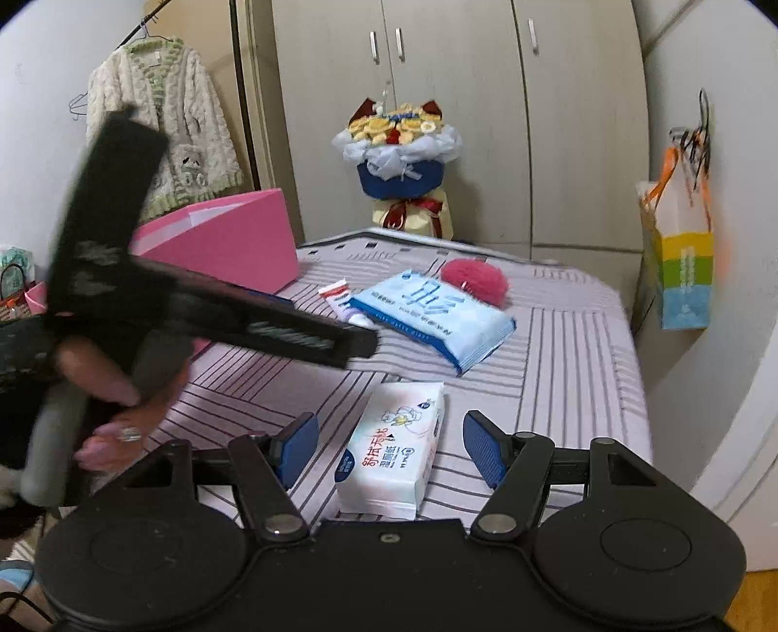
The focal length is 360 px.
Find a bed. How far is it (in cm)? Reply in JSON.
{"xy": [584, 340], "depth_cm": 27.5}
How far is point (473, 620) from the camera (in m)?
0.036
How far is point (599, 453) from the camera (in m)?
0.078
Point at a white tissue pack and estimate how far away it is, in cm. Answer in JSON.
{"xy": [392, 449], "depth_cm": 17.4}
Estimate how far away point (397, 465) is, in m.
0.165
